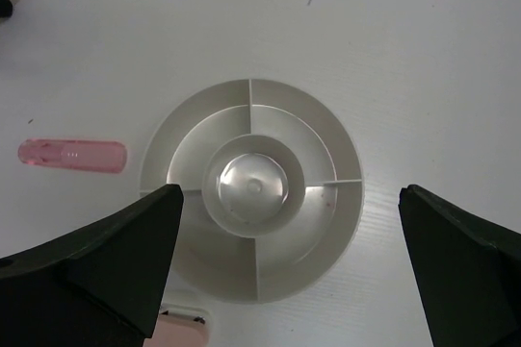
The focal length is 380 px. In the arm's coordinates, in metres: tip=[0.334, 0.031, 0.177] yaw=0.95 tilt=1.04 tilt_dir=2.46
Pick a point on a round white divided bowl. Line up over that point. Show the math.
Round white divided bowl: pixel (247, 169)
Spot straight below the gripper: (271, 200)
Gap right in the picture ≈ -0.019 m
Gap up in the picture ≈ 0.025 m
Picture right, in the arm's axes = (cos(yaw), sin(yaw)) = (cos(0.95), sin(0.95)) = (0.582, 0.813)
Picture up, in the arm's axes = (-sin(yaw), cos(yaw)) = (-0.813, 0.582)
Move = gap right × picture right + gap up × picture up = -0.019 × (0.582, 0.813) + 0.025 × (-0.813, 0.582) = (-0.031, -0.001) m
Target = tip + move = (0.334, 0.031) + (-0.031, -0.001) = (0.303, 0.030) m
Length of the move = √((-0.031)² + (-0.001)²) = 0.031 m
Already lined up (within 0.02 m)? 0.031 ≥ 0.02, so no
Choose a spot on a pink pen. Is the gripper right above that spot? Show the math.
Pink pen: pixel (83, 155)
Spot straight below the gripper: (271, 200)
Gap right in the picture ≈ -0.160 m
Gap up in the picture ≈ 0.038 m
Picture right, in the arm's axes = (cos(yaw), sin(yaw)) = (cos(0.95), sin(0.95)) = (0.582, 0.813)
Picture up, in the arm's axes = (-sin(yaw), cos(yaw)) = (-0.813, 0.582)
Move = gap right × picture right + gap up × picture up = -0.160 × (0.582, 0.813) + 0.038 × (-0.813, 0.582) = (-0.124, -0.108) m
Target = tip + move = (0.334, 0.031) + (-0.124, -0.108) = (0.210, -0.077) m
Length of the move = √((-0.124)² + (-0.108)²) = 0.164 m
Lined up (within 0.02 m)? 0.164 ≥ 0.02, so no
